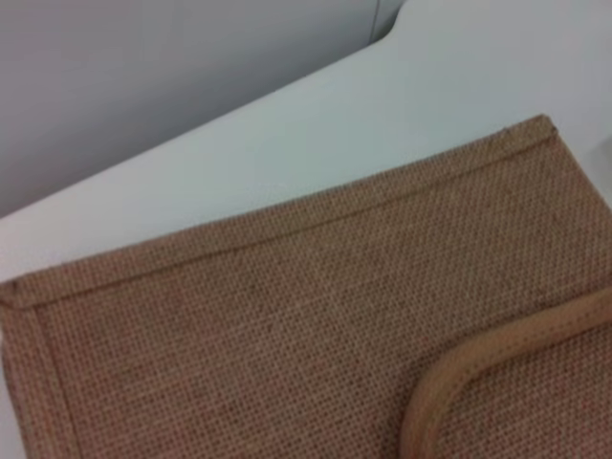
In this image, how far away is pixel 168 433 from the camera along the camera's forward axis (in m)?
0.220

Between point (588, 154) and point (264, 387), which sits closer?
point (264, 387)

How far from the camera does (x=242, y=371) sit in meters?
0.236

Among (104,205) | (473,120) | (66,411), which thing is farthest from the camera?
(473,120)

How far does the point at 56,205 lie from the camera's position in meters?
0.283

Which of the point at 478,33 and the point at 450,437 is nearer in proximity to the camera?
the point at 450,437

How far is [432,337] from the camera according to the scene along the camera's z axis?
0.253 metres

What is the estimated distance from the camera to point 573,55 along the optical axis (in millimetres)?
384

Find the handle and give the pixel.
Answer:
(459, 383)

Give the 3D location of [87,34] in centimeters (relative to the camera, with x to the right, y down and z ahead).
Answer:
(-9.4, -8.7, 26.0)

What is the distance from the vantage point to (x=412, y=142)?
325 millimetres

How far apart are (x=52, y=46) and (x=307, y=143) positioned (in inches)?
5.22

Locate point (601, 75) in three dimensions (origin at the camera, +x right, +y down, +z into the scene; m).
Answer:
(0.192, -0.100, 0.374)

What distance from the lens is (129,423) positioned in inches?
8.70

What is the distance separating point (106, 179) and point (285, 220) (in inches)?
3.67

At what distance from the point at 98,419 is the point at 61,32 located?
0.161 metres

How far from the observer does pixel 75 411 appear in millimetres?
221

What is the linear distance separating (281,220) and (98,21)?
0.394 ft
